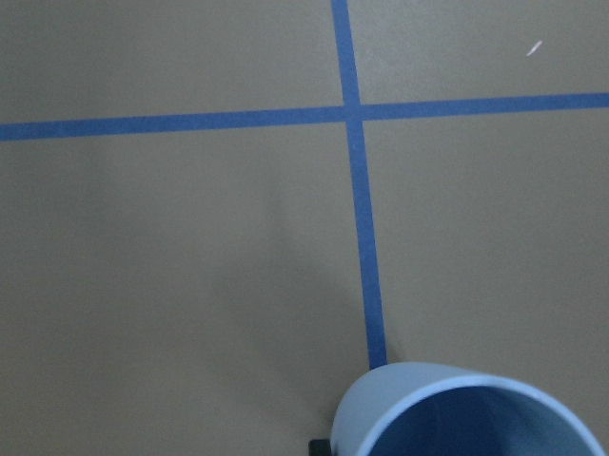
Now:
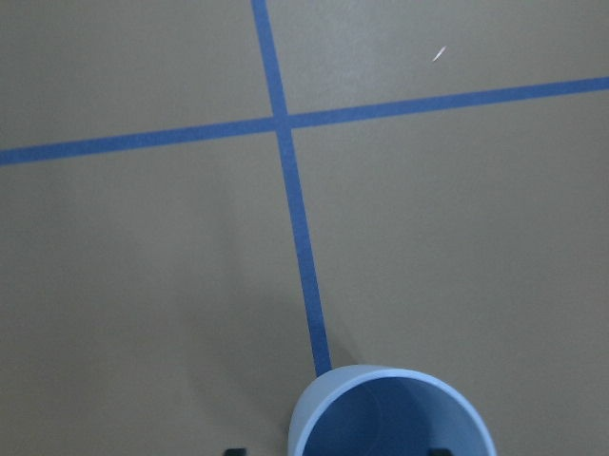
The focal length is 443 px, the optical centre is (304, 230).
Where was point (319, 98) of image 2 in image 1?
[396, 89]
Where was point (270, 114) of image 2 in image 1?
[341, 103]
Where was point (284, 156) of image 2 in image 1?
[354, 151]
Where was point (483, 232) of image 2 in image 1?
[573, 254]
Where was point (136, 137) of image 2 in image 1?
[192, 117]
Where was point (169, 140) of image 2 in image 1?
[228, 123]
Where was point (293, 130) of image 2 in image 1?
[365, 122]
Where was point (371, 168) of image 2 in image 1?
[450, 172]
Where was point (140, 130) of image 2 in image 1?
[197, 110]
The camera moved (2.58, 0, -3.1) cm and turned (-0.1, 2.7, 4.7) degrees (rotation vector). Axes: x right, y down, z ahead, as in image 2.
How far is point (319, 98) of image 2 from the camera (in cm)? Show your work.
Match in image 1: (396, 89)
Lens distortion: small
With the camera's turn undone = (396, 89) rotated by (0.1, -2.7, -4.7) degrees = (363, 83)
Shift in x = 363 - 319 = 44 px
Pixels from centre = 363 - 304 = 59 px
Depth = (focal length × move right - pixels from centre × move ahead) / shift = (443 × 2.58 - 59 × (-3.1)) / 44 = (1142.94 - (-182.9)) / 44 = 1325.84 / 44 = 30.1 cm
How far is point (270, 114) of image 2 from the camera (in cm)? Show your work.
Match in image 1: (341, 103)
Lens distortion: small
With the camera's turn undone = (341, 103) rotated by (0.1, -2.7, -4.7) degrees = (310, 101)
Shift in x = 310 - 270 = 40 px
Pixels from centre = 310 - 304 = 6 px
Depth = (focal length × move right - pixels from centre × move ahead) / shift = (443 × 2.58 - 6 × (-3.1)) / 40 = (1142.94 - (-18.6)) / 40 = 1161.54 / 40 = 29.0 cm
